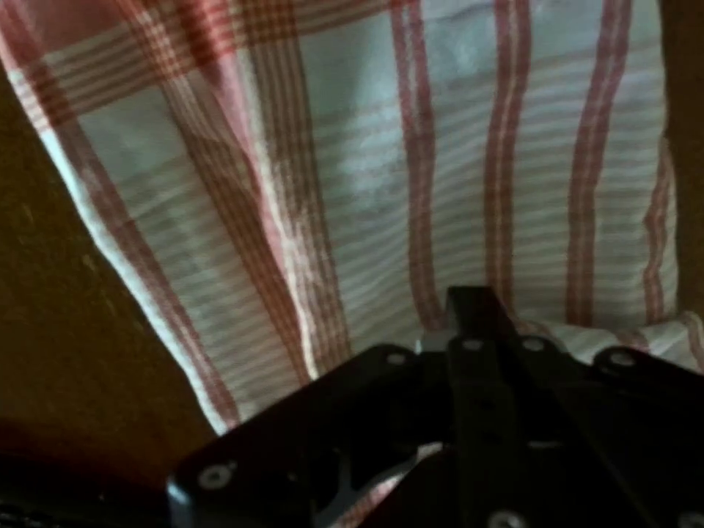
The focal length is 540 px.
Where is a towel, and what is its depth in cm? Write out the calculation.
Location: (367, 183)
Endpoints: (81, 218), (670, 158)
Apparent span = √((670 − 81)² + (218 − 158)²) = 592 px
Physical span ≈ 20.4 cm
Distance = focal length × physical span / apparent span = 540 × 20.4 / 592 = 18.6 cm
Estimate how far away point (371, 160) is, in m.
0.17
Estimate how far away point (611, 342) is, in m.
0.19
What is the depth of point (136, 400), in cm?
31.3
